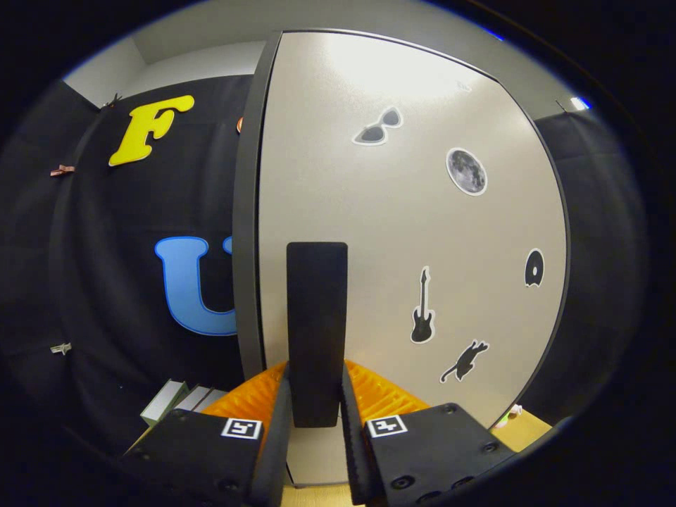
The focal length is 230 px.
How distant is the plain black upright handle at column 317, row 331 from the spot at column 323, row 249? 1.8 inches
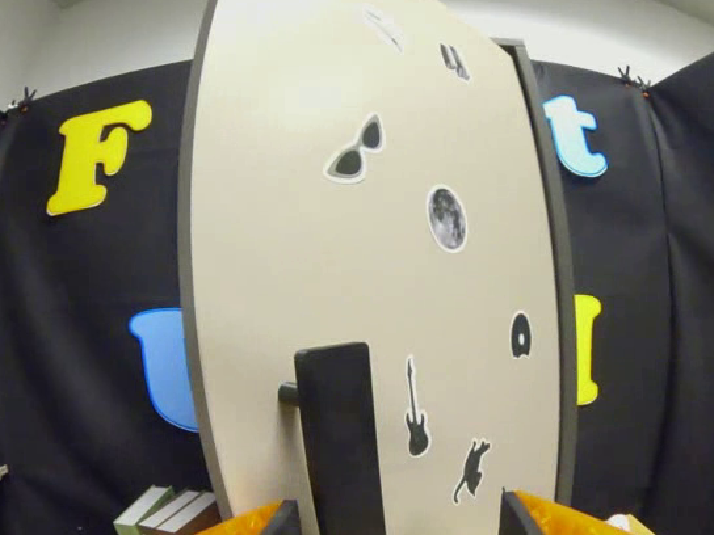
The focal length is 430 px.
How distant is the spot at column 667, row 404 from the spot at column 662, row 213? 25.5 inches
